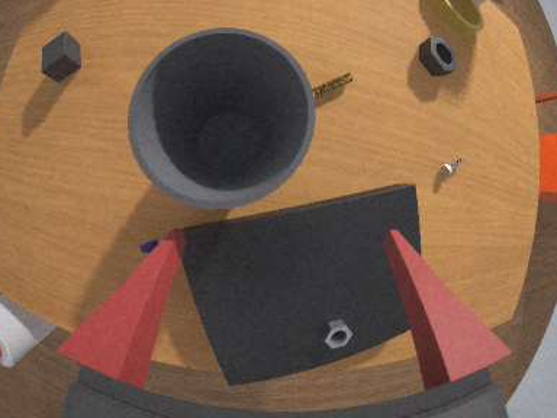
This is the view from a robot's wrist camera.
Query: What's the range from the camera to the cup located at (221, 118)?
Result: ~163 millimetres
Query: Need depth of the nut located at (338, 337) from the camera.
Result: ~169 millimetres
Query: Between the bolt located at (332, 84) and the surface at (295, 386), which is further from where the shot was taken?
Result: The surface at (295, 386)
